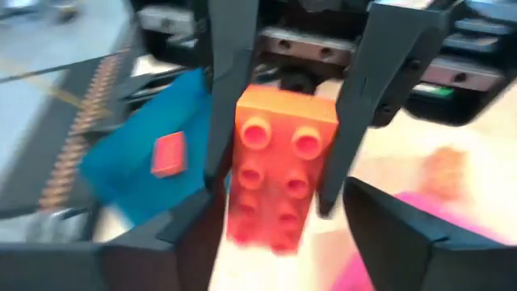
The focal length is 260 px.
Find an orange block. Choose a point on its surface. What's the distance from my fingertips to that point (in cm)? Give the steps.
Where the fingertips would meet: pixel (285, 193), depth ~ 11.0 cm
Orange block: pixel (286, 120), depth ~ 8.1 cm
Ahead = object depth - fingertip depth = 8.1 - 11.0 = -2.9 cm
Right of the fingertips ~ -0.2 cm
Down from the fingertips ~ -2.7 cm
Distance = sqrt(ahead**2 + right**2 + down**2) = sqrt((-2.9)**2 + (-0.2)**2 + (-2.7)**2) = 4.0 cm
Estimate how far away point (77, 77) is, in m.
2.245
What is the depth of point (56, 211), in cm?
146.3
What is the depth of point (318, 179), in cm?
8.8
